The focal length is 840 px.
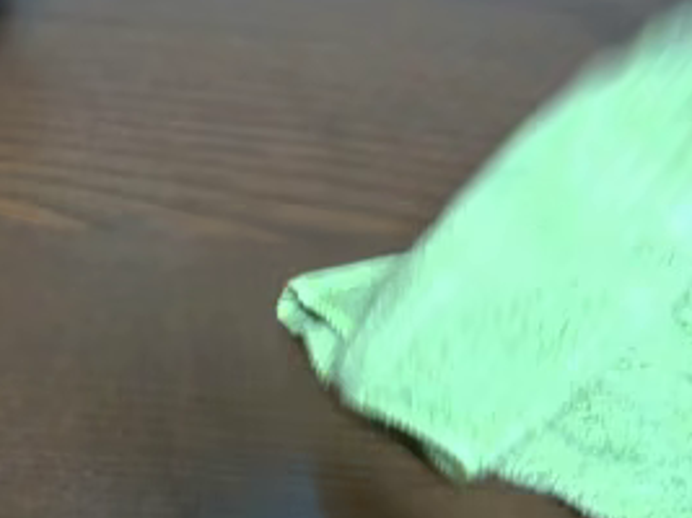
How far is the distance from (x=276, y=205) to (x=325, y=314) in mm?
70

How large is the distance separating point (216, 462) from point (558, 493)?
0.334 feet

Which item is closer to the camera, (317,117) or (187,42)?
(317,117)

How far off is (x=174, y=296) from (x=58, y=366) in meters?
0.049

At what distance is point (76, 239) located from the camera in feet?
0.982

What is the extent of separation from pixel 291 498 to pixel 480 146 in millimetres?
196

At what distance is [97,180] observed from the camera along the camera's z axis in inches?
12.77

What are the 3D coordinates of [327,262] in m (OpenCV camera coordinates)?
(-0.008, 0.002, 0.313)

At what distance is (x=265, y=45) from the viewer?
16.23 inches

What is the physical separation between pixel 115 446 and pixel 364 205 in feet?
0.475

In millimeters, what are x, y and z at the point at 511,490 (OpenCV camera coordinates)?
(49, 70, 257)

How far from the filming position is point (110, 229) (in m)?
0.306

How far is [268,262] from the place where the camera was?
307 millimetres

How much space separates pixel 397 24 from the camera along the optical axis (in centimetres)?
44.4

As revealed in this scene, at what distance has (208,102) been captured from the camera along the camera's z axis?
372mm

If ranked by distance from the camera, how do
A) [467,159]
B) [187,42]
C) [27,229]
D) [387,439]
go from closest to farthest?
[387,439]
[27,229]
[467,159]
[187,42]

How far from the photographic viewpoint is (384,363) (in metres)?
0.223

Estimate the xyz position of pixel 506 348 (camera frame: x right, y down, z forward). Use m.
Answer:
(0.040, 0.023, 0.225)

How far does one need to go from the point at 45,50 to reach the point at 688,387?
11.73 inches

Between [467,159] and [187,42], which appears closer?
[467,159]

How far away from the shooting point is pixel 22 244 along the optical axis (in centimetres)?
29.2

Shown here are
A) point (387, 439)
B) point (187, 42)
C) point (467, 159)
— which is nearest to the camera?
point (387, 439)
